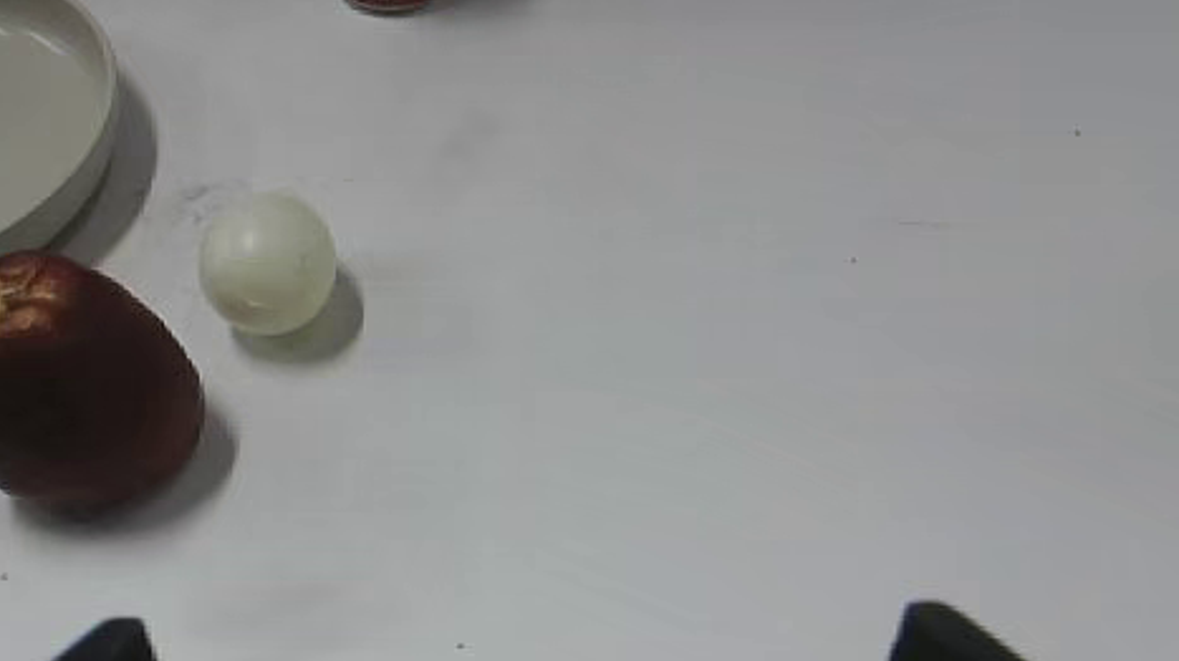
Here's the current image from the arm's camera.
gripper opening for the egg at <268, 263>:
4.7 cm
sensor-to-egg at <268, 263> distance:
40.3 cm
